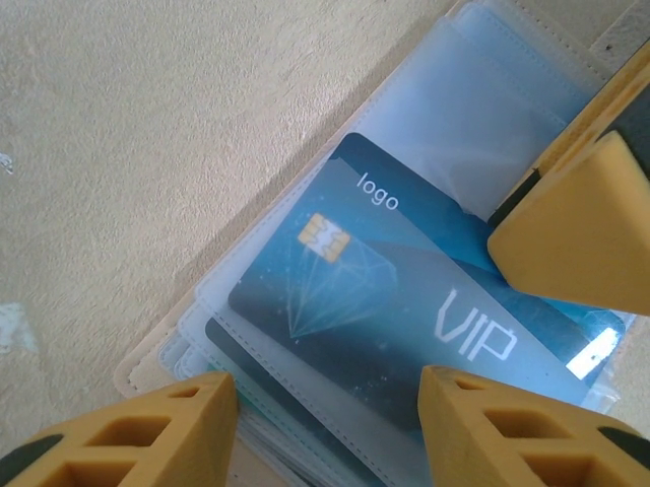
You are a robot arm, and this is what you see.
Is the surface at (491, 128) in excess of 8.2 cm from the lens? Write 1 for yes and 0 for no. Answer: 1
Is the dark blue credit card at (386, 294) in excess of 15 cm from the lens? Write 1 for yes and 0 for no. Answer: 0
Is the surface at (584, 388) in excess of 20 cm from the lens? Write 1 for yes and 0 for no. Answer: 0
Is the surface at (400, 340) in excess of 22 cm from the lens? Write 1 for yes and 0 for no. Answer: 0
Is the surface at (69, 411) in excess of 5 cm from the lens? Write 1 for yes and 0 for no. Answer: 1
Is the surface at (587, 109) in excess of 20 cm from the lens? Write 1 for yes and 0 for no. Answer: 0
